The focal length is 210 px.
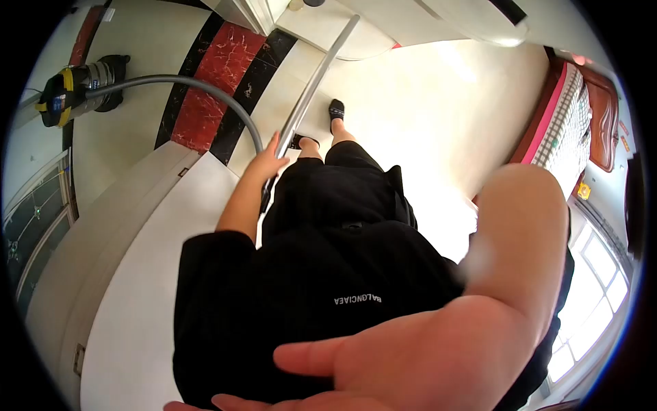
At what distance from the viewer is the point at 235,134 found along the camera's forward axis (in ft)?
3.56

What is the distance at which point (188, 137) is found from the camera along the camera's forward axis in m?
1.04

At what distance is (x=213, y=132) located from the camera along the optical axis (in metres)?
1.05

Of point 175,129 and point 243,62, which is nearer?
point 243,62

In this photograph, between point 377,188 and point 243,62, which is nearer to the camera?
point 377,188

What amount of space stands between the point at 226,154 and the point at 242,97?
356mm

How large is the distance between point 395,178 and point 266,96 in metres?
0.84

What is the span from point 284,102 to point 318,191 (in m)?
0.78

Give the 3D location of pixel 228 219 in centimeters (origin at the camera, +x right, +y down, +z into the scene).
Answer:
(-18.4, 2.6, 38.7)

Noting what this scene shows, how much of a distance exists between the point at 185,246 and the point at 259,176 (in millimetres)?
219

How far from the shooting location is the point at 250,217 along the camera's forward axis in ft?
1.34

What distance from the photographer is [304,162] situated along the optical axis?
54.5 cm

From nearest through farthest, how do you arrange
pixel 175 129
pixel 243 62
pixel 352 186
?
1. pixel 352 186
2. pixel 243 62
3. pixel 175 129

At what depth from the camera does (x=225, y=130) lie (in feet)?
3.49

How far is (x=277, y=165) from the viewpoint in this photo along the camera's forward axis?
1.598 feet

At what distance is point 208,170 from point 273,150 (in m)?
0.72

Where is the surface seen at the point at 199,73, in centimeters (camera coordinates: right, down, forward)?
(-67.8, -73.7, 84.2)

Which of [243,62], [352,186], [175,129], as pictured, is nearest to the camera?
[352,186]

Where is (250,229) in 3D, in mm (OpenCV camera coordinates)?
(-140, 47, 398)

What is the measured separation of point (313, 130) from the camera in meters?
1.10

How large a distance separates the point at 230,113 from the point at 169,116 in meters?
0.41

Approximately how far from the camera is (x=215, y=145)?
111.9cm
